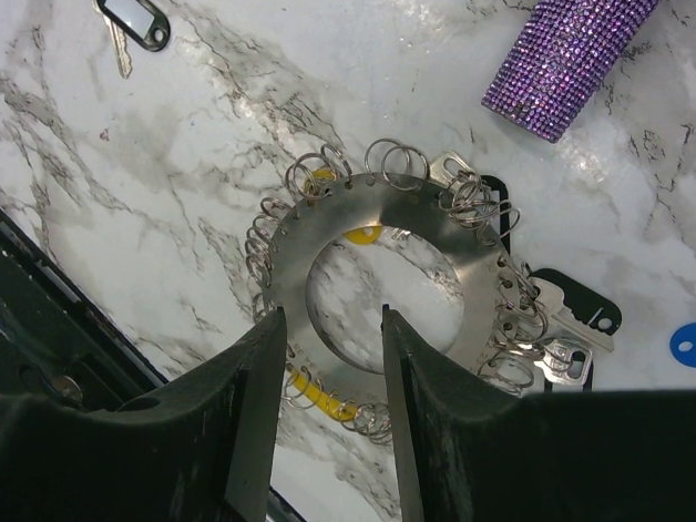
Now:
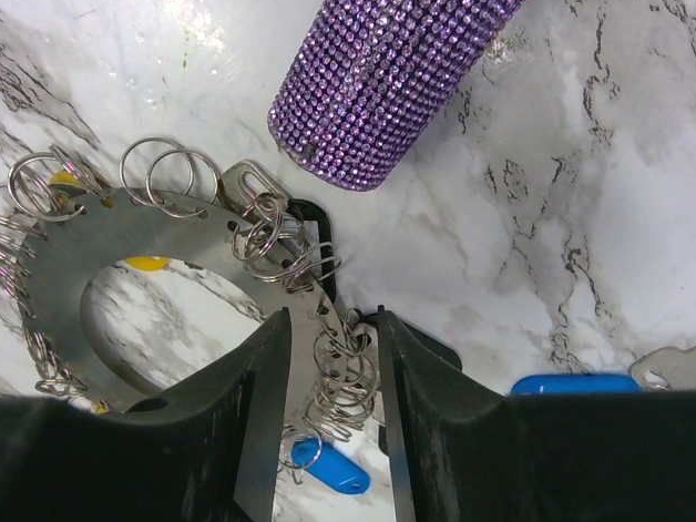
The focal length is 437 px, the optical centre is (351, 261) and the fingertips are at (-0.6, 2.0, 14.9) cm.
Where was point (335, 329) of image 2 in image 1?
[511, 281]
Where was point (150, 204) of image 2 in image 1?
[380, 183]
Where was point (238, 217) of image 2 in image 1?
[442, 189]
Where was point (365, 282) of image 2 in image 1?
[533, 241]
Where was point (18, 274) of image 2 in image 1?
[270, 250]
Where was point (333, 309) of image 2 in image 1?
[509, 263]
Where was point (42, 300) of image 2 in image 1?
[282, 272]
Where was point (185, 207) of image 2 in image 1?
[406, 183]
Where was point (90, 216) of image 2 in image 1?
[334, 197]
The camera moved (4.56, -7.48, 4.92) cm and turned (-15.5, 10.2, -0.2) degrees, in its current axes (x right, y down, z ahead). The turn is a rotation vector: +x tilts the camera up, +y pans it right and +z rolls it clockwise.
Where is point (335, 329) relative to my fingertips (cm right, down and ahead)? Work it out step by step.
Same point in image 1: (511, 281)
Lens distortion: small
Without the rotation = (511, 281) rotated by (15.5, -10.2, 0.2) degrees = (430, 163)
Disparity in y = 163 - 329 = -166 px
Pixels from centre = 163 - 261 = -98 px
Depth = (focal length * move down - pixels from centre * move ahead) / disparity = (437 * (-7.48) - (-98) * 4.92) / (-166) = (-3268.76 - (-482.16)) / (-166) = -2786.6 / (-166) = 16.8 cm
Right of the camera = (x - centre x) * depth / focal length = (335 - 351) * 16.8 / 437 = -0.6 cm
Down from the camera = (y - centre y) * depth / focal length = (329 - 261) * 16.8 / 437 = 2.6 cm
Offset = (right, down, depth) - fingertips = (-0.6, 2.6, 16.8) - (-0.6, 2.0, 14.9) = (0.0, 0.6, 1.9) cm
Between the fingers? no
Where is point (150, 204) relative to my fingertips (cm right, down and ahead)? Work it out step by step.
Same point in image 1: (380, 183)
Lens distortion: small
Without the rotation = (380, 183) rotated by (15.5, -10.2, 0.2) degrees = (301, 50)
Disparity in y = 50 - 204 = -154 px
Pixels from centre = 50 - 261 = -211 px
Depth = (focal length * move down - pixels from centre * move ahead) / disparity = (437 * (-7.48) - (-211) * 4.92) / (-154) = (-3268.76 - (-1038.12)) / (-154) = -2230.64 / (-154) = 14.5 cm
Right of the camera = (x - centre x) * depth / focal length = (150 - 351) * 14.5 / 437 = -6.7 cm
Down from the camera = (y - centre y) * depth / focal length = (204 - 261) * 14.5 / 437 = -1.9 cm
Offset = (right, down, depth) - fingertips = (-6.7, -1.9, 14.5) - (-0.6, 2.0, 14.9) = (-6.1, -3.9, -0.4) cm
Between the fingers? no
